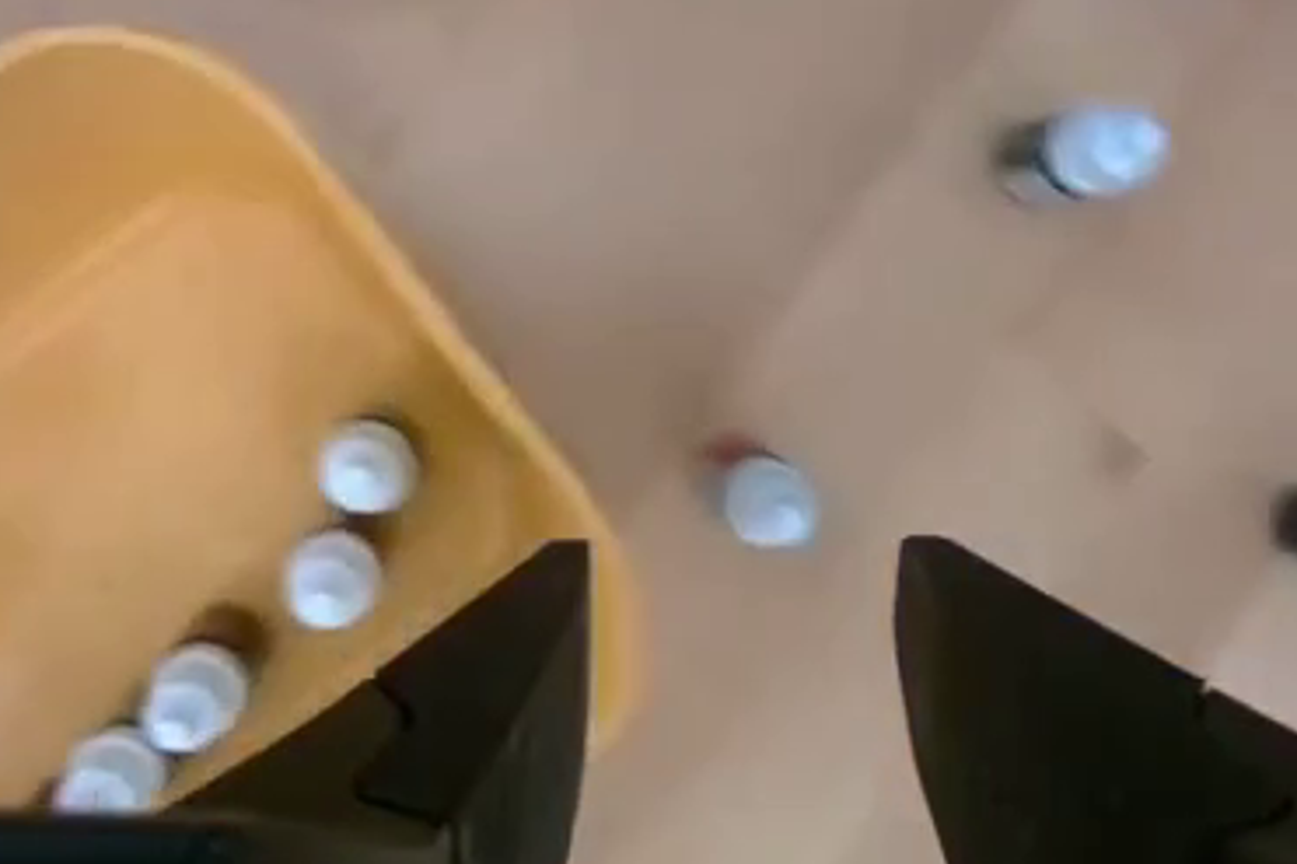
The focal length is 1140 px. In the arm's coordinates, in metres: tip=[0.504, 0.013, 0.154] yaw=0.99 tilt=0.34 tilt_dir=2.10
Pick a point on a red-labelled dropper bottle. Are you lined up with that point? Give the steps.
Red-labelled dropper bottle: at (763, 498)
Spot straight below the gripper: (599, 491)
Offset right in the picture ≈ 0.039 m
Offset up in the picture ≈ -0.008 m
Picture right, in the arm's axes = (cos(yaw), sin(yaw)) = (cos(0.99), sin(0.99)) = (0.549, 0.836)
Picture up, in the arm's axes = (-sin(yaw), cos(yaw)) = (-0.836, 0.549)
Move = offset right · picture right + offset up · picture up = 0.039 · (0.549, 0.836) + (-0.008) · (-0.836, 0.549) = (0.028, 0.028) m
Target = tip + move = (0.504, 0.013) + (0.028, 0.028) = (0.532, 0.041) m
Length of the move = √(0.028² + 0.028²) = 0.040 m
Lined up (within 0.02 m)? 0.040 ≥ 0.02, so no
